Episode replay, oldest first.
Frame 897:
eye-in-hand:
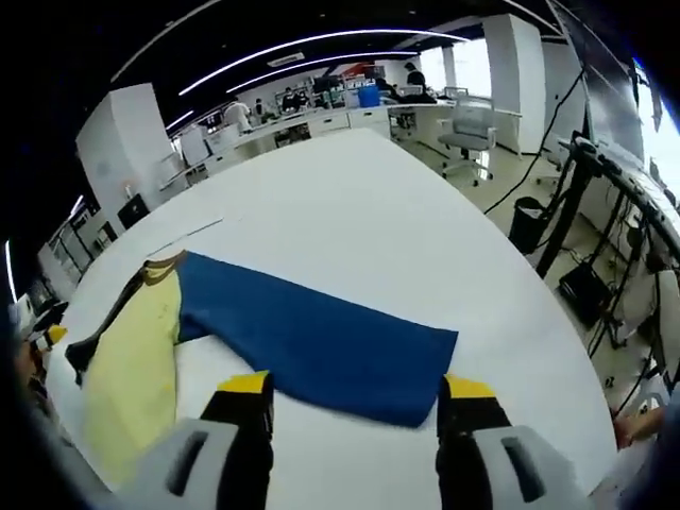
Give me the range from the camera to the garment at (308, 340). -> roughly 18.4 cm
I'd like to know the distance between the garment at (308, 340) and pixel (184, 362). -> roughly 16.1 cm
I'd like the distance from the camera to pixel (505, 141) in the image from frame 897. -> roughly 245.3 cm
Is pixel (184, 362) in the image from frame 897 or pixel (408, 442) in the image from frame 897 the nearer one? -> pixel (408, 442) in the image from frame 897
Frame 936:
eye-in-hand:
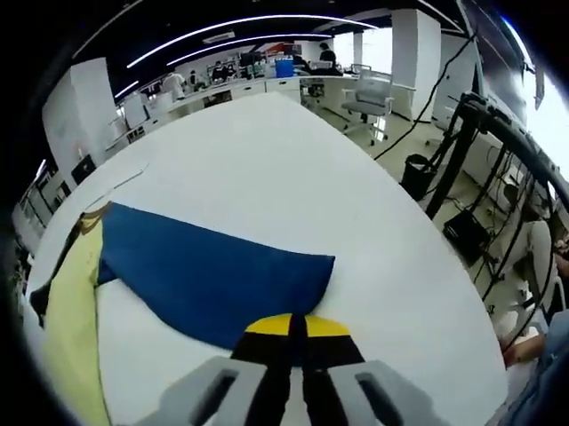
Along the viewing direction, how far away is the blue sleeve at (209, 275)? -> roughly 14.5 cm
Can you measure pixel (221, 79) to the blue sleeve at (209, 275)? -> roughly 542.1 cm
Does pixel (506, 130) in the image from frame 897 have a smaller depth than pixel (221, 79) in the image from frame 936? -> yes
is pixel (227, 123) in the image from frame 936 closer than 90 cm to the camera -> yes
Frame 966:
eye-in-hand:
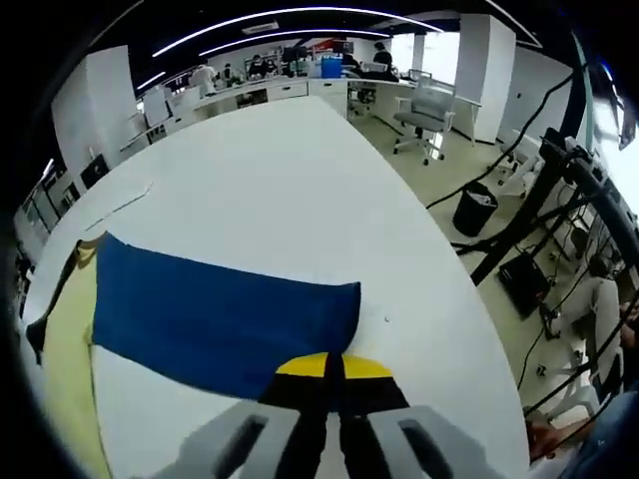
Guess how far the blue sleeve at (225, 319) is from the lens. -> roughly 13.5 cm
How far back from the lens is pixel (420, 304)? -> roughly 15.2 cm
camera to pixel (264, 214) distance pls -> roughly 22.3 cm
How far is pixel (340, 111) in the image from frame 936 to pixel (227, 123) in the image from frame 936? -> roughly 271.1 cm
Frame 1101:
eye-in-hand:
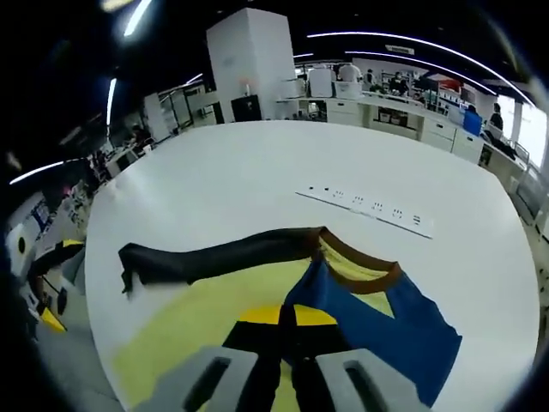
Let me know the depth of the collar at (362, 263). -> roughly 22.8 cm
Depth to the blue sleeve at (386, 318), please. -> roughly 16.9 cm
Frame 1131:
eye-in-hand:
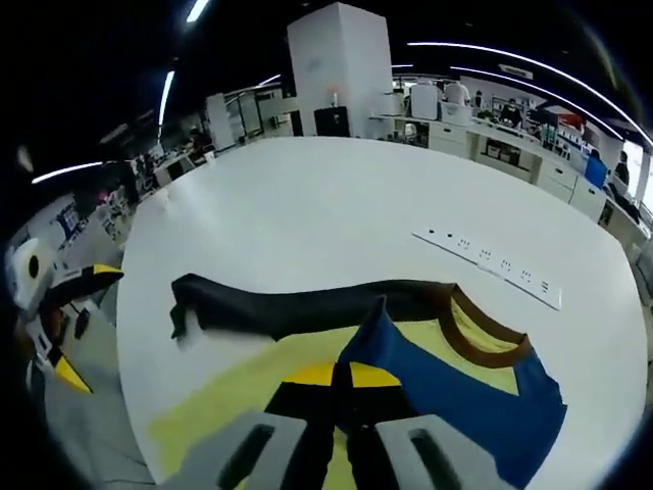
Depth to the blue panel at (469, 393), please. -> roughly 14.9 cm
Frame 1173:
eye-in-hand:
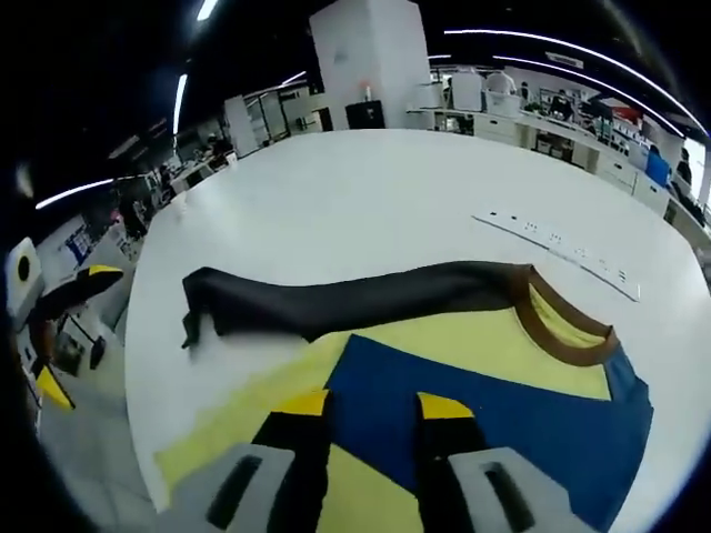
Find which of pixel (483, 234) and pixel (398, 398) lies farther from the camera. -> pixel (483, 234)
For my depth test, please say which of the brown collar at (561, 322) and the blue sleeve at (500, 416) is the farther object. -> the brown collar
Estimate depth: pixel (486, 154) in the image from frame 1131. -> roughly 297.7 cm
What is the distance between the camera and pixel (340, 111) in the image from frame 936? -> roughly 249.8 cm
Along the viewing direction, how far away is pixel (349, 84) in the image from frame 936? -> roughly 201.0 cm
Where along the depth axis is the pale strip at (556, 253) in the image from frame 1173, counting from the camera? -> roughly 23.6 cm
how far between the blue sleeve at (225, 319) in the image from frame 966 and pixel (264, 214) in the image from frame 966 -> roughly 12.8 cm
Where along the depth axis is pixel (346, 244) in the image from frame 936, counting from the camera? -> roughly 16.3 cm
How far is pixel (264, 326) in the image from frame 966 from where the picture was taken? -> roughly 13.2 cm
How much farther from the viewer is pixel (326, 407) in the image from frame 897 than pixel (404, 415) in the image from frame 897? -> roughly 2.0 cm
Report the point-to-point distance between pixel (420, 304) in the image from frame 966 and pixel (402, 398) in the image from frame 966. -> roughly 9.8 cm
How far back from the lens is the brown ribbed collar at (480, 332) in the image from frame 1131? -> roughly 19.9 cm
